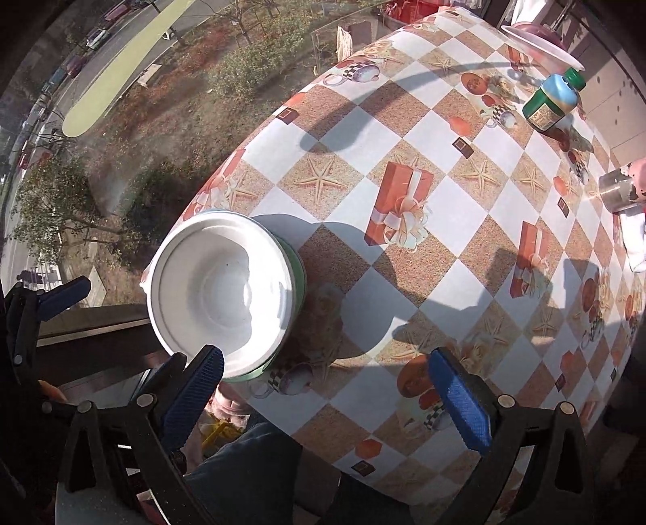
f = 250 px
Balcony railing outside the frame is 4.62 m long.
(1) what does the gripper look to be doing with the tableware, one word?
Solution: stacking
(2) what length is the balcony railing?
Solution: 4.62 m
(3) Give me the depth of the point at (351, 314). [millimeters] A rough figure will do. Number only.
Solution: 234
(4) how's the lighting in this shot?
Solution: bright sun, hard shadows
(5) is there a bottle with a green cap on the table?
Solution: yes, near the far edge
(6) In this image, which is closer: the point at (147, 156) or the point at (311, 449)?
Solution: point at (311, 449)
